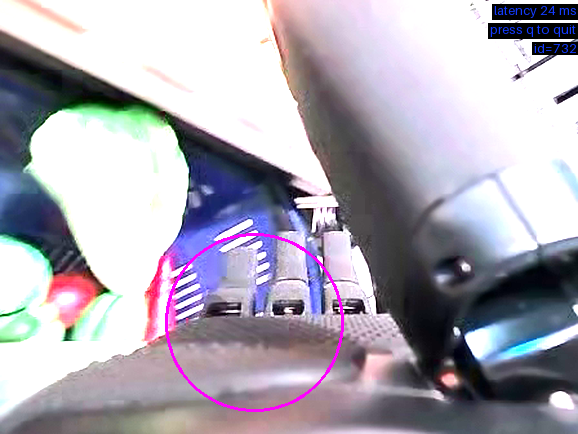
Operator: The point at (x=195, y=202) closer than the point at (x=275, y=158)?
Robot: nope
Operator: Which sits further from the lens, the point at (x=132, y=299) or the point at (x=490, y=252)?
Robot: point at (x=132, y=299)
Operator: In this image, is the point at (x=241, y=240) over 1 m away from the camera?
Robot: nope
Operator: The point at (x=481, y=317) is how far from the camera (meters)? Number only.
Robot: 0.054
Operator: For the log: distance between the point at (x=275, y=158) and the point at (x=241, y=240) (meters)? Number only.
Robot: 0.121
